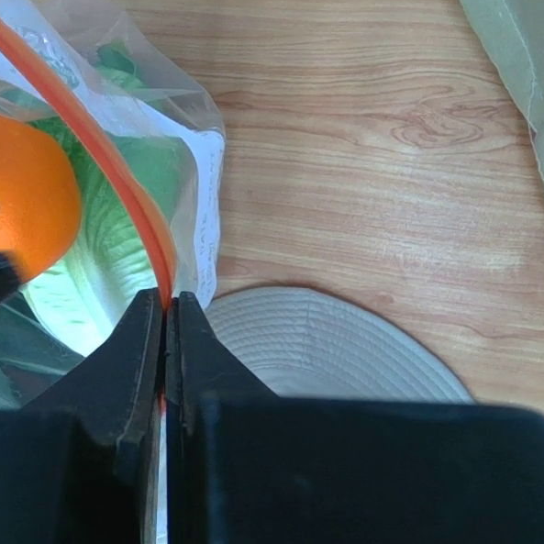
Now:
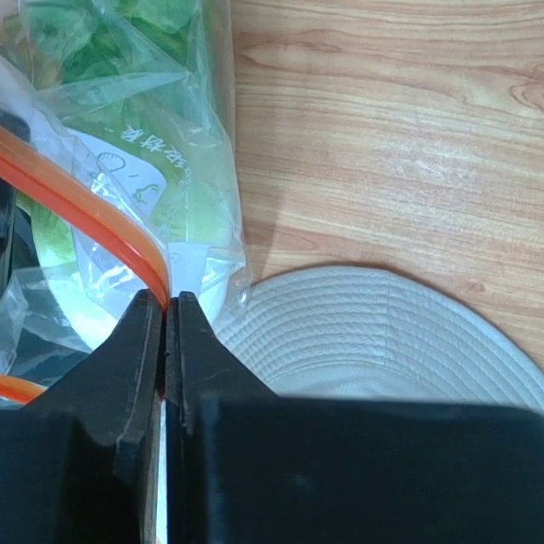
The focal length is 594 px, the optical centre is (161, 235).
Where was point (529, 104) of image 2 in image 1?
[409, 142]
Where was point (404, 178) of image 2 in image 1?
[315, 209]
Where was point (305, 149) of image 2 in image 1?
[233, 189]
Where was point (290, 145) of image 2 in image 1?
[219, 186]
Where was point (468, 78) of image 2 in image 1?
[356, 124]
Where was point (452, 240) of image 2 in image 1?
[361, 260]
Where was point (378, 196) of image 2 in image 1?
[295, 225]
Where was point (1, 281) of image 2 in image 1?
moved
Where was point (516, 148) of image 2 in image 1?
[403, 179]
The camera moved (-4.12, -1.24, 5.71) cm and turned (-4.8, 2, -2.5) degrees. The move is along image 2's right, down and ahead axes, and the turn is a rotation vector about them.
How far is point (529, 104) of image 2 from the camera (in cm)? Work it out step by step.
In image 1: (409, 142)
Lens distortion: small
Corrected for the turn = (409, 142) rotated by (4.8, -2, 2.5) degrees = (394, 102)
Shift in x = 394 − 529 = -135 px
Pixels from centre = 394 − 161 = 233 px
Depth = (focal length × move right − pixels from centre × move ahead) ÷ shift = (594 × (-4.12) − 233 × 5.71) ÷ (-135) = (-2447.28 − 1330.43) ÷ (-135) = -3777.71 ÷ (-135) = 28.0 cm
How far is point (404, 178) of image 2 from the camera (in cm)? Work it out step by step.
In image 1: (315, 209)
Lens distortion: small
Corrected for the turn = (315, 209) rotated by (4.8, -2, 2.5) degrees = (296, 166)
Shift in x = 296 − 404 = -108 px
Pixels from centre = 296 − 161 = 135 px
Depth = (focal length × move right − pixels from centre × move ahead) ÷ shift = (594 × (-4.12) − 135 × 5.71) ÷ (-108) = (-2447.28 − 770.85) ÷ (-108) = -3218.13 ÷ (-108) = 29.8 cm
